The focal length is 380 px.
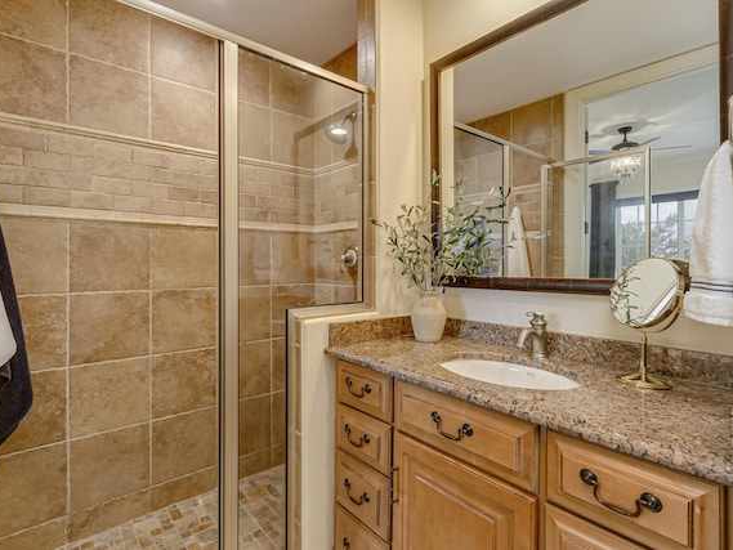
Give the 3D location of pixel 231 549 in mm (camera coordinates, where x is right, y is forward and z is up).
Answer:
(-494, 1395, -1001)

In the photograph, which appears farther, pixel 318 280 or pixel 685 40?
pixel 318 280

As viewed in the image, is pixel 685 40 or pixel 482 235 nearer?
pixel 685 40

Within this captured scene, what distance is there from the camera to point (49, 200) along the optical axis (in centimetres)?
156

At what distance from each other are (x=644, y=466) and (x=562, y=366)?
0.52 m

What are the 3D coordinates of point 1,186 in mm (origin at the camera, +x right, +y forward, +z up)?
(-1405, 1463, 342)

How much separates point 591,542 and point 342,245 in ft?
4.02

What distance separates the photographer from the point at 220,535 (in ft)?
4.53

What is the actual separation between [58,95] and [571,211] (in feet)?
6.71

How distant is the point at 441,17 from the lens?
1.70 m

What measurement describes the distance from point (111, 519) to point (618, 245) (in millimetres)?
2350

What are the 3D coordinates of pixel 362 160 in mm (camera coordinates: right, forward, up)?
(-17, 1647, 492)

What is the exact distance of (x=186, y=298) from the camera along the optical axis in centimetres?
191

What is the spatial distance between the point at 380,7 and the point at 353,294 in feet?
3.99

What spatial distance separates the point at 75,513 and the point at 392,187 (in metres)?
1.98

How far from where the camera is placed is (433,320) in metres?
1.52

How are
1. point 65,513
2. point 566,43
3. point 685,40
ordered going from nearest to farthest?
1. point 685,40
2. point 566,43
3. point 65,513

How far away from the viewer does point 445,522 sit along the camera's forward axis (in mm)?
1039

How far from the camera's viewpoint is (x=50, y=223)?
5.12 feet

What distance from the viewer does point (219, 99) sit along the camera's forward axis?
130cm

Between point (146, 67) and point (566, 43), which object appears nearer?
point (566, 43)

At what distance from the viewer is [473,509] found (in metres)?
0.97

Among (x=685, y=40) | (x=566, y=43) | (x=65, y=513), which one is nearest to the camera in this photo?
(x=685, y=40)
